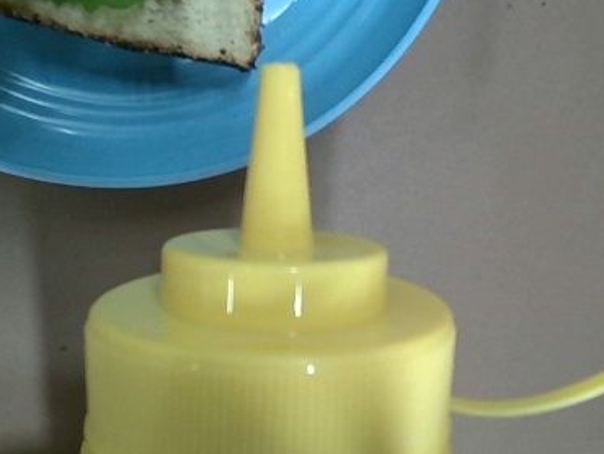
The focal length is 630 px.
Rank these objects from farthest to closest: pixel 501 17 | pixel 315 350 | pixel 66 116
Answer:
1. pixel 501 17
2. pixel 66 116
3. pixel 315 350

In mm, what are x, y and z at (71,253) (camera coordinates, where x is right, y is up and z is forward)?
(-76, -9, 212)

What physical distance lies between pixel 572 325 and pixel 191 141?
188 millimetres

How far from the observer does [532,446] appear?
0.298 metres

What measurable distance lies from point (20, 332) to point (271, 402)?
172mm

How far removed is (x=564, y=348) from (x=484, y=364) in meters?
0.040

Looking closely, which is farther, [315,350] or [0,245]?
[0,245]

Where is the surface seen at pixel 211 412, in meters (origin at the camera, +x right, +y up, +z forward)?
(-0.010, -0.021, 0.074)

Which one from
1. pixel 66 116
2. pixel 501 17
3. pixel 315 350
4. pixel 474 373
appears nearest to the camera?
pixel 315 350

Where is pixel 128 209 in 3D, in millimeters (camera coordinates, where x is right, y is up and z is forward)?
(-57, 6, 211)

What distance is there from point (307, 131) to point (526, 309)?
0.457 ft

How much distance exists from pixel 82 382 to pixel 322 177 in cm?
11.3

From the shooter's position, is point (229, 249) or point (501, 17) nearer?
point (229, 249)

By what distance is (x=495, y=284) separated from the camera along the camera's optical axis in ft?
0.844

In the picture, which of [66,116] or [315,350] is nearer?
[315,350]

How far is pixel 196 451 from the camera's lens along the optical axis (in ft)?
0.248

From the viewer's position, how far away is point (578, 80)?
0.760 feet

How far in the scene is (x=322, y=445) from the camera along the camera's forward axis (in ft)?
0.247

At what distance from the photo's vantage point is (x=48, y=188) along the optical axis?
0.666 ft

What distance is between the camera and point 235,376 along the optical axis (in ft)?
0.237

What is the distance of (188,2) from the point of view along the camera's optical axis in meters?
0.176

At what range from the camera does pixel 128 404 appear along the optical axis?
7.9 cm

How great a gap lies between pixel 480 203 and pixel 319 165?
0.067 m
